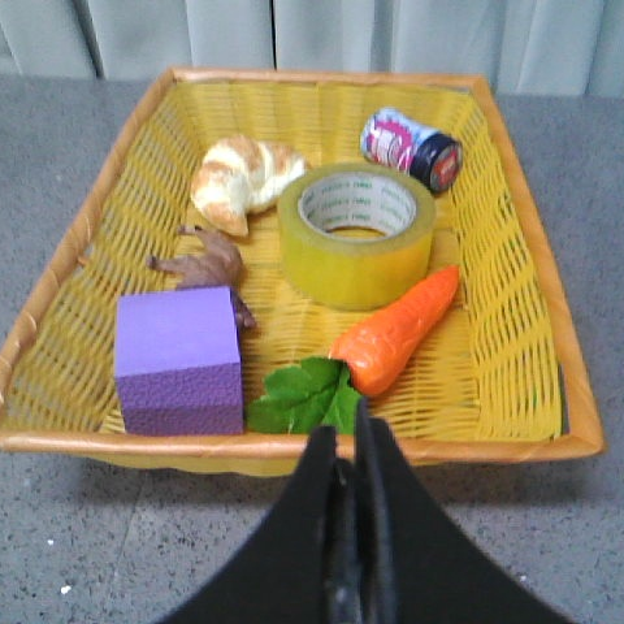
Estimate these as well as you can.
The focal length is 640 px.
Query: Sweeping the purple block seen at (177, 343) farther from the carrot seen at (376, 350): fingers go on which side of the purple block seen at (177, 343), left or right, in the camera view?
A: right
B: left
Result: A
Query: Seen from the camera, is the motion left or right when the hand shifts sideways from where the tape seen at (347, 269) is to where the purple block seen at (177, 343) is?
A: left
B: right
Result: A
